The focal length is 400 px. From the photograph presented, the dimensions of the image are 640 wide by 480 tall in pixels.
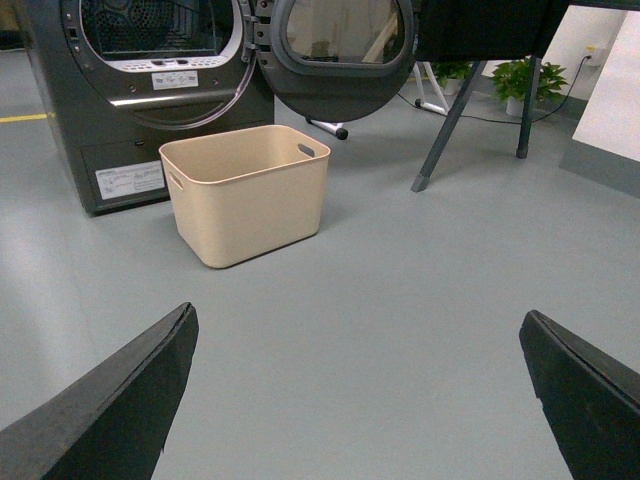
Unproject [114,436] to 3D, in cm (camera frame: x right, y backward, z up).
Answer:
(-3.5, -6.8, -3.3)

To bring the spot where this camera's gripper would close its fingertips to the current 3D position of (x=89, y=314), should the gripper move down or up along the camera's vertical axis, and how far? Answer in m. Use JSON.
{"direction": "down", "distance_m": 0.125}

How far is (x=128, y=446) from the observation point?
7.2cm

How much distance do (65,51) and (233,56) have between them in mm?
402

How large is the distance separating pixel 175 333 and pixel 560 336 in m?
0.084

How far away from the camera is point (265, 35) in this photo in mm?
1080

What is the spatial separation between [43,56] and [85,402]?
1.130 meters

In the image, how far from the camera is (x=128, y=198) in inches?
44.68

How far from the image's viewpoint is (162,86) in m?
1.043

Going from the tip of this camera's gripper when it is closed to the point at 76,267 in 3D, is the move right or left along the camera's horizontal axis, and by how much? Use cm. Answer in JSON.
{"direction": "left", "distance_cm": 59.2}

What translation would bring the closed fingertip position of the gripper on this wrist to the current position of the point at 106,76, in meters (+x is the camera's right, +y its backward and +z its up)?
(-0.538, -0.878, 0.438)

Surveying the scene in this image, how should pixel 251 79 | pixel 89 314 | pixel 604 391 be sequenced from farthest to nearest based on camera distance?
pixel 251 79 > pixel 89 314 > pixel 604 391

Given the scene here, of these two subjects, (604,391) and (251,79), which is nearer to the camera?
(604,391)

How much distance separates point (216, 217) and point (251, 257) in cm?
17.3

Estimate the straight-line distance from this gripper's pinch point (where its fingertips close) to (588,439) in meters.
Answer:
0.053

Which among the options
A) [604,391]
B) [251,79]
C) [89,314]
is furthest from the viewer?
[251,79]

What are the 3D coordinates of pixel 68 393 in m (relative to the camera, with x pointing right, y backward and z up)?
(-0.042, -0.066, -0.025)

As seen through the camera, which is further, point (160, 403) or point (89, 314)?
point (89, 314)

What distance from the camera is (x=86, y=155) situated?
103.3cm

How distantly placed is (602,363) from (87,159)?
1194 mm

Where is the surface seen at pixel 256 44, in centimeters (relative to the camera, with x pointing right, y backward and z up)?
(-17.4, -109.3, 55.4)

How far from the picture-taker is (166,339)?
0.083 metres

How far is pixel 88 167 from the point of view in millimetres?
1048

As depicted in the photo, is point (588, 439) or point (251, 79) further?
point (251, 79)

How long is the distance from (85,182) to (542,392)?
120.1cm

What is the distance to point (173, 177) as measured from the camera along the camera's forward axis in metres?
0.927

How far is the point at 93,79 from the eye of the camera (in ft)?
3.181
